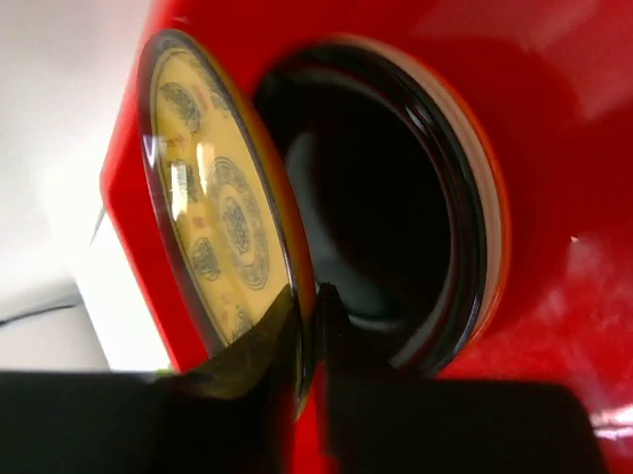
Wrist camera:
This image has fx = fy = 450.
the black plate at (x=410, y=216) along-axis offset from the jaw tips (millimetres) ... 33
